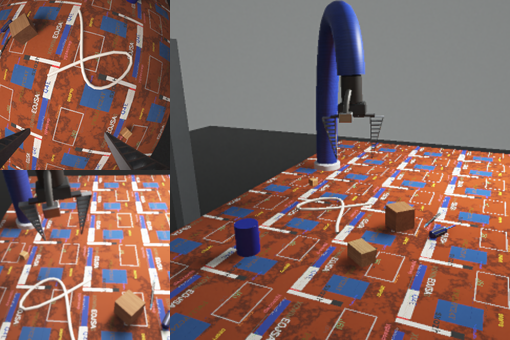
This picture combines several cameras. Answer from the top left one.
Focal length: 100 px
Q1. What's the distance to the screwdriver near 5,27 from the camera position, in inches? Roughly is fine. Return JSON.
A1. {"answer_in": 7}

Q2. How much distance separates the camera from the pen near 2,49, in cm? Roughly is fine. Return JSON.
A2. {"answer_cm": 19}

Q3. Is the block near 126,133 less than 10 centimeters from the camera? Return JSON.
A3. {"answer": false}

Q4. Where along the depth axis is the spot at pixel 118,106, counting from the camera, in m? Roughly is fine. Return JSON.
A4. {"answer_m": 0.21}

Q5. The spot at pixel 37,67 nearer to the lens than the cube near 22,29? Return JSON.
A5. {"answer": false}

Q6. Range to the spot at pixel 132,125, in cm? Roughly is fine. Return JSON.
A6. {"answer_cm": 22}

